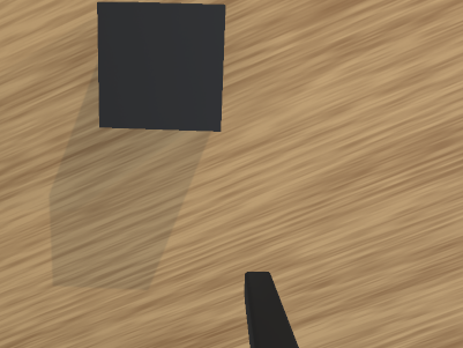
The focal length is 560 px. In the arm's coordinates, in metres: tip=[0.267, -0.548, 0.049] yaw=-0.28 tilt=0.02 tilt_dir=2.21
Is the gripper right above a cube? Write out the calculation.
Cube: pixel (161, 65)
Where the gripper would land: (134, 140)
Gap right in the picture ≈ 0.019 m
Gap up in the picture ≈ 0.040 m
Picture right, in the arm's axes = (cos(yaw), sin(yaw)) = (cos(-0.28), sin(-0.28)) = (0.961, -0.276)
Picture up, in the arm's axes = (-sin(yaw), cos(yaw)) = (0.276, 0.961)
Move = gap right × picture right + gap up × picture up = 0.019 × (0.961, -0.276) + 0.040 × (0.276, 0.961) = (0.029, 0.033) m
Goal = tip + move = (0.267, -0.548) + (0.029, 0.033) = (0.296, -0.515) m
Distance to move = √(0.029² + 0.033²) = 0.044 m
Lined up (within 0.02 m)? 0.044 ≥ 0.02, so no
